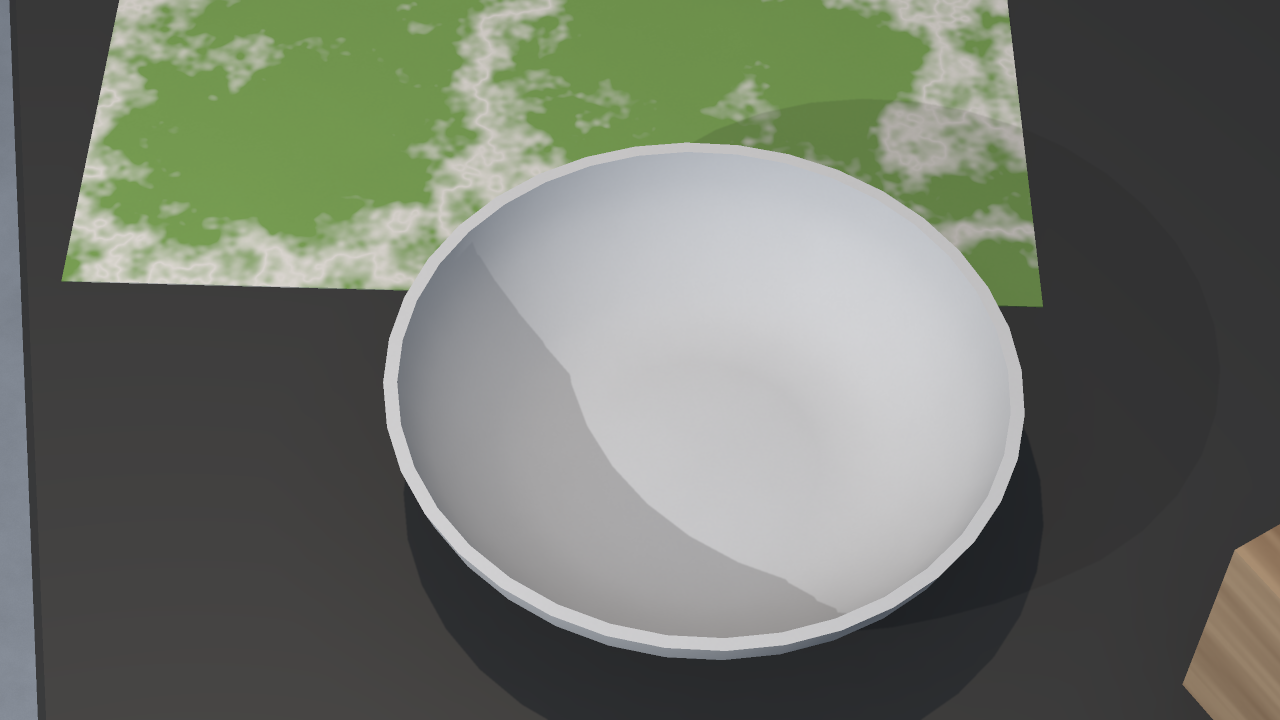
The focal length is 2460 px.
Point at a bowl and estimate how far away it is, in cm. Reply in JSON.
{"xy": [703, 400], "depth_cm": 56.6}
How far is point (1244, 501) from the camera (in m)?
0.557
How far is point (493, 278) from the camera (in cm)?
56.4
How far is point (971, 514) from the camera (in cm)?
51.9
